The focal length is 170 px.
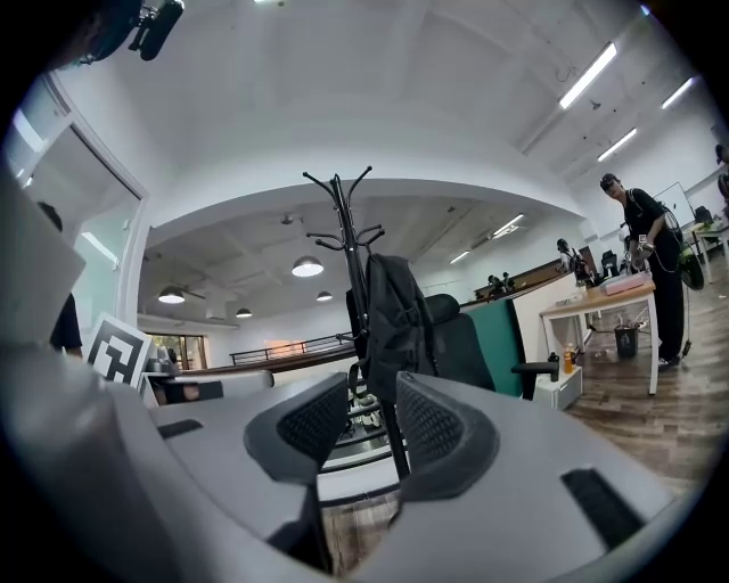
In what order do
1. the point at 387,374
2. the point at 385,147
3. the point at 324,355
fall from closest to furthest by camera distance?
the point at 387,374, the point at 324,355, the point at 385,147

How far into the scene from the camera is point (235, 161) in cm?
101.9

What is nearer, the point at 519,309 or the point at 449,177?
the point at 519,309

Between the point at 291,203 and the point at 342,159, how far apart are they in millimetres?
539

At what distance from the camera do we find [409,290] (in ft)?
1.44

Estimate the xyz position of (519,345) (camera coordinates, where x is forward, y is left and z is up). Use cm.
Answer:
(105.7, -117.1, -43.0)

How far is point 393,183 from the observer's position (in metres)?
1.27

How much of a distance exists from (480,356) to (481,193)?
1713mm

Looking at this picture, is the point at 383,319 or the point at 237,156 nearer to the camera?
the point at 383,319

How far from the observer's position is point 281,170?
1069 millimetres

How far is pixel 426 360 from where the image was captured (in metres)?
0.39

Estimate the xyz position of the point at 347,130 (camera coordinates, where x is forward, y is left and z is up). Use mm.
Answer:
(1294, 208, 1539)

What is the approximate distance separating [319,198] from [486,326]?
1570 millimetres

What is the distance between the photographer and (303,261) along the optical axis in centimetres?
253.4

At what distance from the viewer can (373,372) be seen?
40.1 centimetres

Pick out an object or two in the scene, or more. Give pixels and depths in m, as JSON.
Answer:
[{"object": "backpack", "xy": [399, 311], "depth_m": 0.417}]

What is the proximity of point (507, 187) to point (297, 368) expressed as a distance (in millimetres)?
2779

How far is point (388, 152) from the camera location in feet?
4.28
